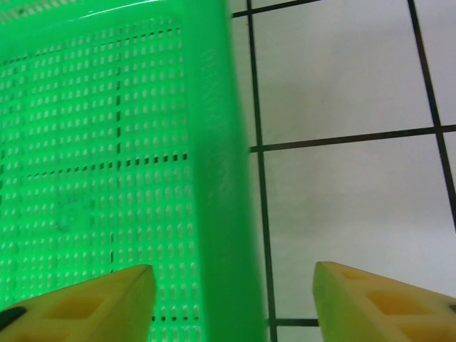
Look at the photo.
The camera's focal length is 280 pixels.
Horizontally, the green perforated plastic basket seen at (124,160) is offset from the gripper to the left.
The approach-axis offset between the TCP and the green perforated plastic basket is 10.6 centimeters.
